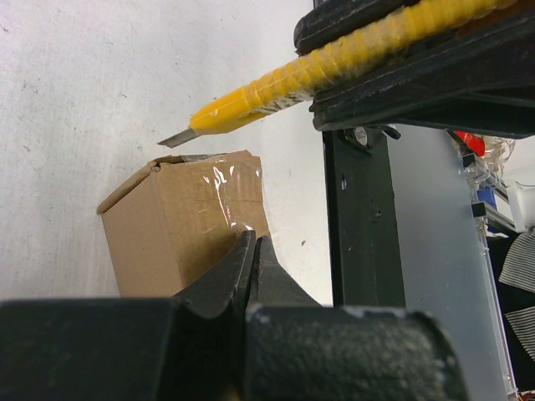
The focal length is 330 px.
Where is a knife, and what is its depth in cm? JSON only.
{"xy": [276, 93], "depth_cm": 11.0}
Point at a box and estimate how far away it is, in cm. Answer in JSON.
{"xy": [180, 221], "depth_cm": 13.5}
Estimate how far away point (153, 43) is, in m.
0.253
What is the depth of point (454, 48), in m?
0.080
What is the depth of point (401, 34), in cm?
8.6
